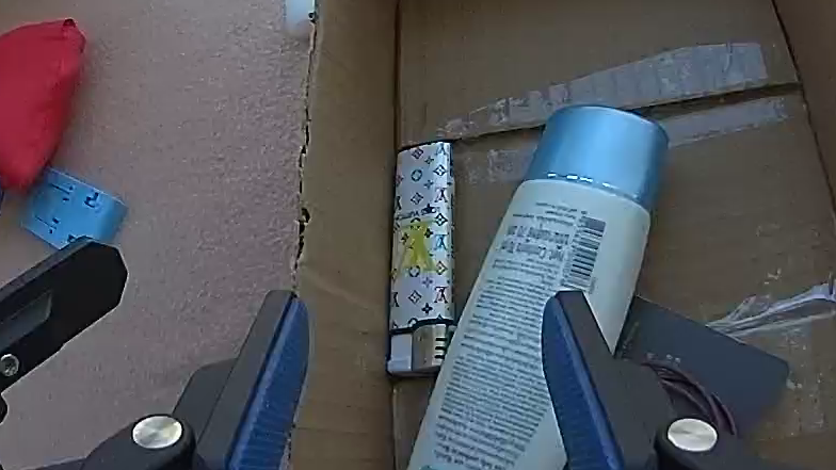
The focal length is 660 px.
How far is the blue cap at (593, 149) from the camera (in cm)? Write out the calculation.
Physical size ~ 3.8 cm
Endpoints: (542, 137), (661, 167)
Size in pixels = sqrt((661 - 542)**2 + (167 - 137)**2) = 123 px
Depth = focal length * physical size / size in pixels = 660 * 3.8 / 123 = 20.4 cm
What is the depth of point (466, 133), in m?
0.241
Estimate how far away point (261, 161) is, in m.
0.275
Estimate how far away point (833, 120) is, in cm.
18.2
